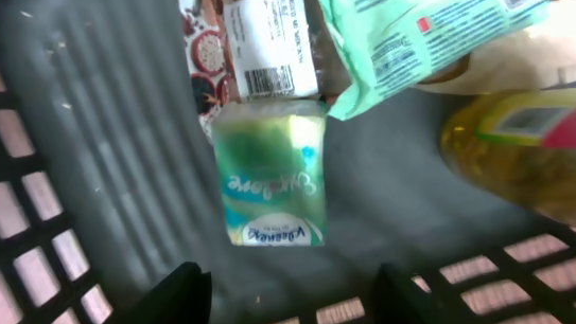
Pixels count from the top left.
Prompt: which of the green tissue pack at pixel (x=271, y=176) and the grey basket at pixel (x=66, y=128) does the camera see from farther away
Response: the grey basket

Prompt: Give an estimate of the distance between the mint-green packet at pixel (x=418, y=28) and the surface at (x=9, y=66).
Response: 21 cm

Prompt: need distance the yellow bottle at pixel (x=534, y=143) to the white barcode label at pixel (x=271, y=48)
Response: 11 cm

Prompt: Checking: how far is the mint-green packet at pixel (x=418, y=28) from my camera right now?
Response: 14 cm

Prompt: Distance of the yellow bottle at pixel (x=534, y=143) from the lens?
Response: 13 cm

